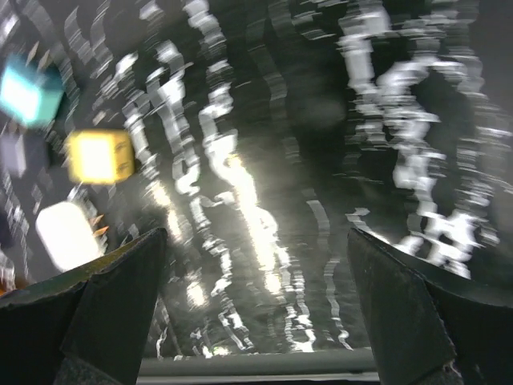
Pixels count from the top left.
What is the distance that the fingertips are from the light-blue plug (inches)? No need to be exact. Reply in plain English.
The gap between the jaw tips and the light-blue plug is about 10 inches.

